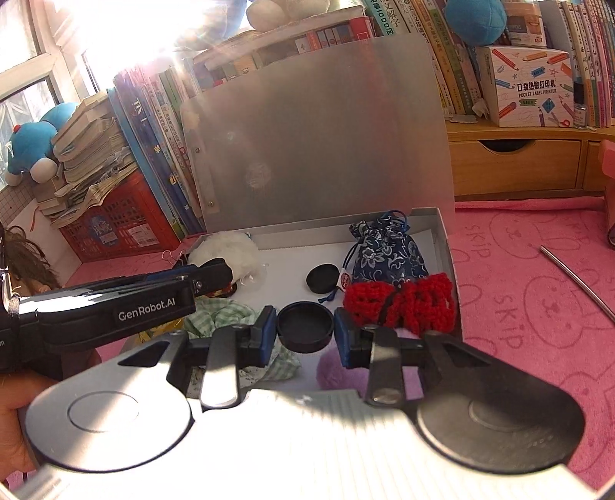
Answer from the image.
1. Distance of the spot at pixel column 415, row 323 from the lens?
That's 17 cm.
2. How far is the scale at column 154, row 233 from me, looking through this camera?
This photo doesn't show any scale.
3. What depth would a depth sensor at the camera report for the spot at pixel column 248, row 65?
The depth is 30 cm.
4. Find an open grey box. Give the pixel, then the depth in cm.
column 444, row 246, 23 cm
